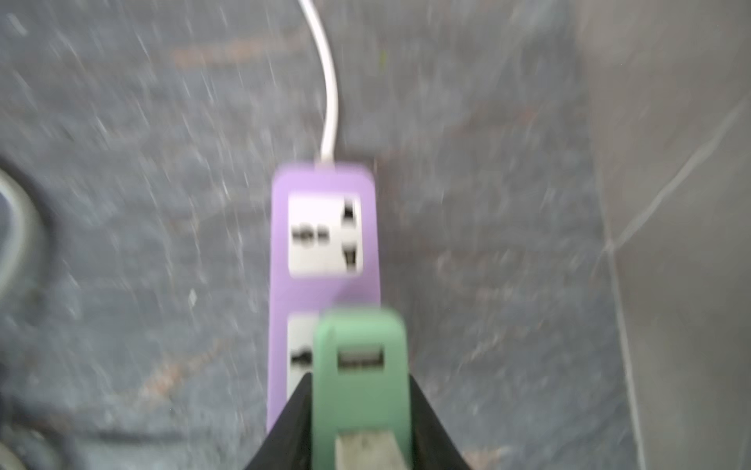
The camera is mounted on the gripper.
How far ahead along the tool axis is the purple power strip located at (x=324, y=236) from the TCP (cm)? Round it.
Still 4 centimeters.
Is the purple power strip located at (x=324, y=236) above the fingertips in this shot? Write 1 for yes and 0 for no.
1.
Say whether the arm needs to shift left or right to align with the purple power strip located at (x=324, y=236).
The purple power strip located at (x=324, y=236)? left.
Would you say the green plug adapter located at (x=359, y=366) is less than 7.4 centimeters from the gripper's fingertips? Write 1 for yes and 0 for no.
1
